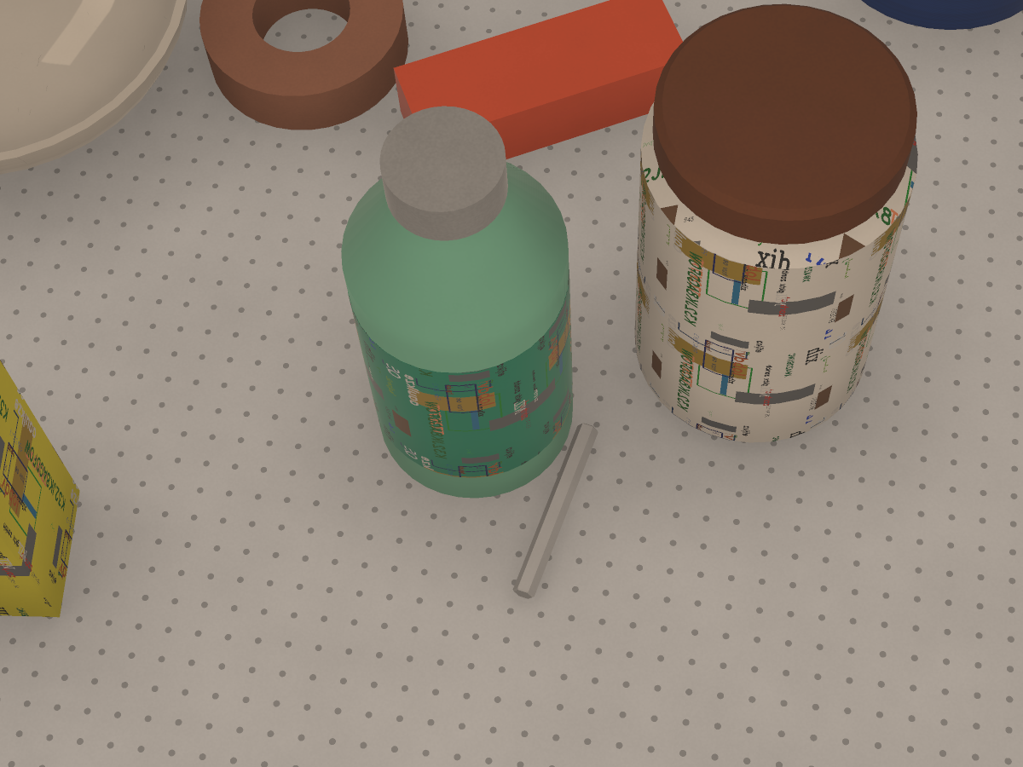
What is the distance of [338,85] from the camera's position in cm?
60.7

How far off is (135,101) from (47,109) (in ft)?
0.15

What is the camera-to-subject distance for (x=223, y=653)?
54.3 cm

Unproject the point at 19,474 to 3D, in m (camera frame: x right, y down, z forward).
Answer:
(-0.131, 0.024, 0.510)

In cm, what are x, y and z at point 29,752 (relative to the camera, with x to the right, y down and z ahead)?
(-13.4, 10.3, 53.3)

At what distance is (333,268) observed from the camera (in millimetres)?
599

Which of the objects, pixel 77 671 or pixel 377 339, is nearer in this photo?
pixel 377 339

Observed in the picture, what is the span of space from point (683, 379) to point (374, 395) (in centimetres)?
8.7

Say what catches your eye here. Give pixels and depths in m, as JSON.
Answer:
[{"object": "jar", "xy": [770, 218], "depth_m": 0.455}]

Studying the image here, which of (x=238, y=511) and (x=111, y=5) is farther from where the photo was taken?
(x=111, y=5)

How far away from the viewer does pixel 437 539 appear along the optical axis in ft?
1.83

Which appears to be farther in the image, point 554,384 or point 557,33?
point 557,33

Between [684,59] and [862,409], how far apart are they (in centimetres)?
14.4

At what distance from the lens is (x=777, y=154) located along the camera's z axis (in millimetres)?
461

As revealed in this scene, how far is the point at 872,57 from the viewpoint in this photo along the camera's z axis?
1.550 feet

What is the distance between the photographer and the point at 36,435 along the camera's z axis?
0.52m

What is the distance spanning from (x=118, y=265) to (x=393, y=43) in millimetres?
113

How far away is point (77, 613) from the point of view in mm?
551
